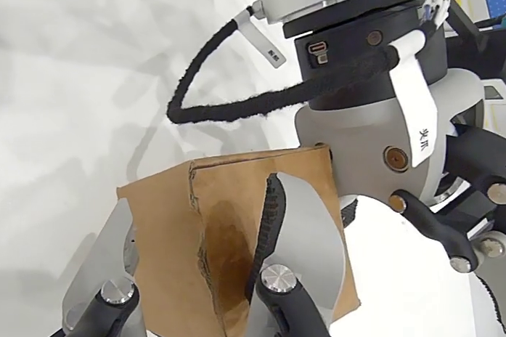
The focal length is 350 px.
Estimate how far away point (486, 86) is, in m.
0.178
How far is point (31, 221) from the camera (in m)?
0.167
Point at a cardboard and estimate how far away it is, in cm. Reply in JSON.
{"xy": [197, 214], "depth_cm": 12.2}
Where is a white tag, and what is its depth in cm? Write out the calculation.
Location: (414, 97)
Edges: (403, 35), (425, 159)
Size in pixels = sqrt((425 - 403)^2 + (159 - 35)^2) = 126 px
Real size ≈ 3.7 cm
Distance = focal length * real size / size in pixels = 350 * 3.7 / 126 = 10.3 cm
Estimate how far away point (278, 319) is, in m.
0.078
